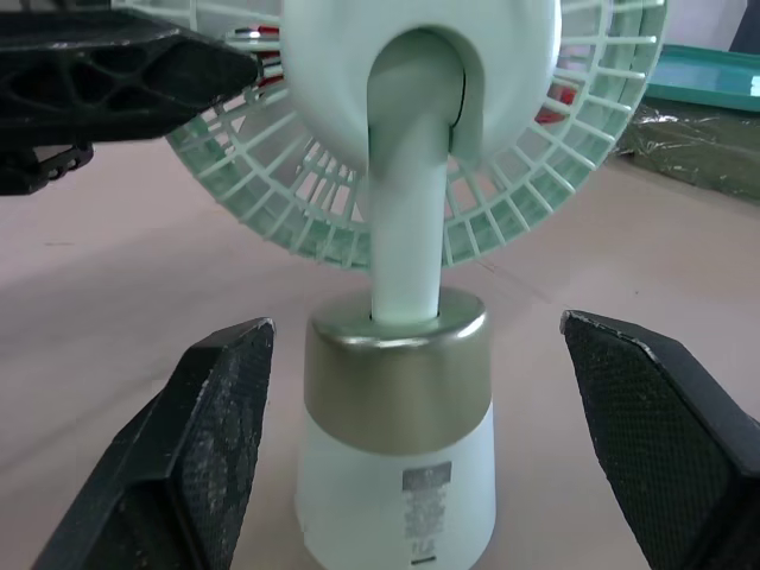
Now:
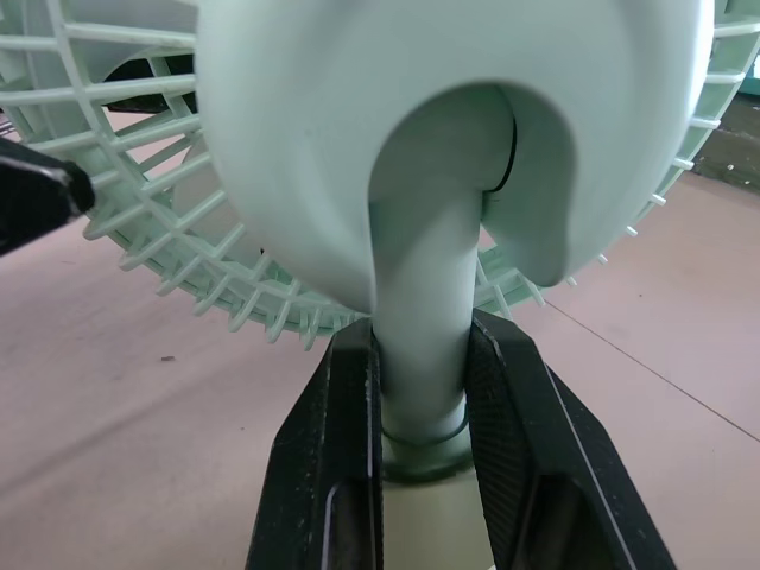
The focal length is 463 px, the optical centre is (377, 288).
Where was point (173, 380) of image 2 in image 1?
hidden
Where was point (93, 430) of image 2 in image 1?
[131, 408]
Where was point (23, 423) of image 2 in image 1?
[68, 402]
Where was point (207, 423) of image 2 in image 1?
hidden
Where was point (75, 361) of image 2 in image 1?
[112, 350]
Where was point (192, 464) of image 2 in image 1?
hidden
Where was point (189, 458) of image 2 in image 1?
hidden
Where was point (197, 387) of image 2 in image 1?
hidden
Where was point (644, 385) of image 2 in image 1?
hidden
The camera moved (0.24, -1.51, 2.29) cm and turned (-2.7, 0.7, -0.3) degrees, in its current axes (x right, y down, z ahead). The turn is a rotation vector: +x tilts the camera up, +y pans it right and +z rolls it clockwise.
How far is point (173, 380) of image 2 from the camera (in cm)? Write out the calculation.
Same point in image 1: hidden, so can't triangulate
Depth ~ 22.3 cm
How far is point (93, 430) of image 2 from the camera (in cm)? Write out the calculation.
Same point in image 1: (131, 408)
Lens distortion: small
Without the rotation = (131, 408) rotated by (2.7, -0.7, 0.3) degrees = (126, 384)
Shift in y = 384 - 430 = -46 px
Pixels from centre = 384 - 288 = 96 px
Depth = (focal length * move down - pixels from centre * move ahead) / shift = (463 * (-1.51) - 96 * 2.29) / (-46) = (-699.13 - 219.84) / (-46) = -918.97 / (-46) = 20.0 cm
